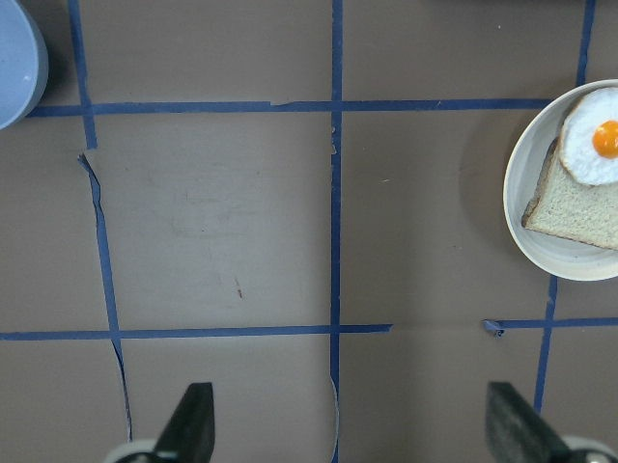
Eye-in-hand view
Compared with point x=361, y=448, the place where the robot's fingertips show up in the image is higher.
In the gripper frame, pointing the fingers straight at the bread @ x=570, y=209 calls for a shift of 24 cm right and 5 cm up.
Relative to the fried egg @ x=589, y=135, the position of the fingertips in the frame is lower.
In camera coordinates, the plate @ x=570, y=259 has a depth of 47 cm.
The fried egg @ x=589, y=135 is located 39 cm from the end effector's fingertips.
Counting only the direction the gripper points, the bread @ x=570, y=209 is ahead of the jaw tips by 30 cm.
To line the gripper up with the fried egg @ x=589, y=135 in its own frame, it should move 25 cm right and 12 cm up.
